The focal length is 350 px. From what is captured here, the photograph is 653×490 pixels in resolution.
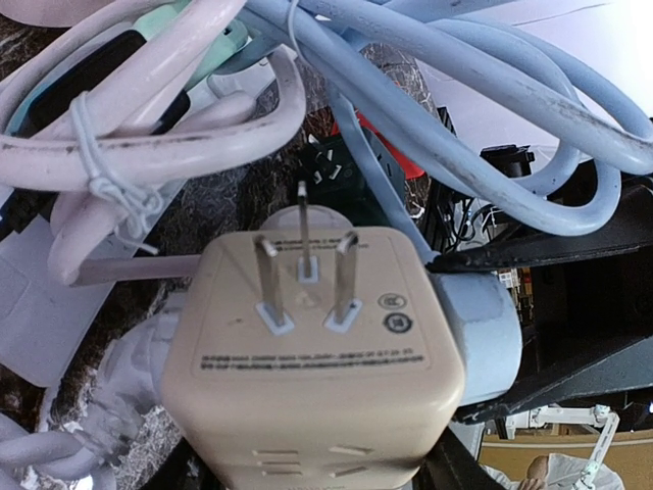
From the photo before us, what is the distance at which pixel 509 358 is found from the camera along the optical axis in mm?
68

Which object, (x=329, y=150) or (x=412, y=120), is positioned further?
(x=329, y=150)

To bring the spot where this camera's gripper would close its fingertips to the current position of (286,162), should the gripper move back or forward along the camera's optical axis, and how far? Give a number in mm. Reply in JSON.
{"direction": "forward", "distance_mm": 135}

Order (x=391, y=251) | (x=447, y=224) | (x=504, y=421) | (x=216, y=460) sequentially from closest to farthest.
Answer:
(x=216, y=460), (x=391, y=251), (x=447, y=224), (x=504, y=421)

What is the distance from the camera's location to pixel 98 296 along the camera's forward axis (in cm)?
12.2

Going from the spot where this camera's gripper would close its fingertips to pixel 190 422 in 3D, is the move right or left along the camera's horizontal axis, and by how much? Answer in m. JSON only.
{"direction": "left", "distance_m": 0.024}

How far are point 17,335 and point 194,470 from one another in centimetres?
8.7

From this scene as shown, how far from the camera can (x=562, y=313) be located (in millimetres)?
124

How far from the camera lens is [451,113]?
0.664m

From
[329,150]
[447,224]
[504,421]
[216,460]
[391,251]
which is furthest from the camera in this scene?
[504,421]

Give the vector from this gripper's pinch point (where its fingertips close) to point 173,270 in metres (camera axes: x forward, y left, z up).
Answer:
(0.007, 0.046, 0.047)

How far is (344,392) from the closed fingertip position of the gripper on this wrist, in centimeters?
5.0

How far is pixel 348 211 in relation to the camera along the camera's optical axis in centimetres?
20.9

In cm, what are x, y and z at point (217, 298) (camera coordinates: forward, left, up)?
(6.9, 2.0, -1.1)

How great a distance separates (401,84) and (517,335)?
0.459 m

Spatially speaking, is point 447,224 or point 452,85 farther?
point 452,85

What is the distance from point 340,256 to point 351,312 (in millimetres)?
14

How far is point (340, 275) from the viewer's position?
72 millimetres

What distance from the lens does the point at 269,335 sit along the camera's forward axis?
0.201ft

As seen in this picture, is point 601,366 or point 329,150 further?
point 329,150

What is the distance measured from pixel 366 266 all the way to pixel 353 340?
21 mm

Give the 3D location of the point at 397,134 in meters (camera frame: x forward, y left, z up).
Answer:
(0.077, -0.019, 0.026)

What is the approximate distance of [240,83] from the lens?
196mm

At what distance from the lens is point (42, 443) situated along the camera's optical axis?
9.0cm

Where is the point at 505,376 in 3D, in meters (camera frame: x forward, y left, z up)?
(0.069, -0.043, -0.030)

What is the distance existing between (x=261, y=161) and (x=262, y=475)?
178mm

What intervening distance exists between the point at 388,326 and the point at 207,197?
0.137 meters
